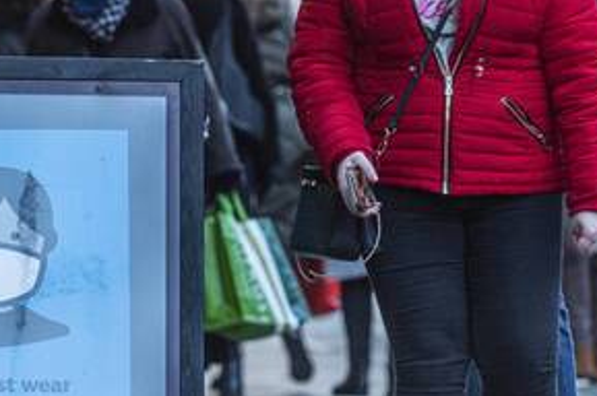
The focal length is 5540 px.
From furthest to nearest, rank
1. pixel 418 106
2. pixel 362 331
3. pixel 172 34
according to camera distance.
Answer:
pixel 362 331
pixel 172 34
pixel 418 106

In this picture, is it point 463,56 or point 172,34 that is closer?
point 463,56

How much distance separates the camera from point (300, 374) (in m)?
22.8

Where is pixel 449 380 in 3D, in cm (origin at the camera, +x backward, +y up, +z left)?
(-1084, -36, -29)

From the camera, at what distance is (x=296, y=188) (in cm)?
2246

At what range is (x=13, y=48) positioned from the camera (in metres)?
21.5

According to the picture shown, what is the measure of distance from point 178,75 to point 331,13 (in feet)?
2.99

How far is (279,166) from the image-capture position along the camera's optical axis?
72.9 ft

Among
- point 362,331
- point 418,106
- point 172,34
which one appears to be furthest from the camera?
point 362,331

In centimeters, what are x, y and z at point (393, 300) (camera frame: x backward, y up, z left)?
(-1088, -20, -19)

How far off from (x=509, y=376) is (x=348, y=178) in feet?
2.15

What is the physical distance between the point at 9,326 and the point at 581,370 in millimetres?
11152

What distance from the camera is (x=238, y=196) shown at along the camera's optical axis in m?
19.3

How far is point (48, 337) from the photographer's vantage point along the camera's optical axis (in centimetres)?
1167

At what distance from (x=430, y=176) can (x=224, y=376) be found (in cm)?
1081

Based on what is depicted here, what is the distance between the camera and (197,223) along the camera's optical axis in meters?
11.7

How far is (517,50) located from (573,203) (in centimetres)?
32

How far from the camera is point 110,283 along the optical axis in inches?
461

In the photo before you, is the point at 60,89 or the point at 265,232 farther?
the point at 265,232

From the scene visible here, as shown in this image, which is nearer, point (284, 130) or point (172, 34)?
point (172, 34)

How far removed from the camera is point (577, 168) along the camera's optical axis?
35.2 ft

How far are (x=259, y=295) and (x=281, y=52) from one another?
11.4 ft

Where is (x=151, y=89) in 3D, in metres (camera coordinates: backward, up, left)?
(-11.79, 0.23, 0.31)
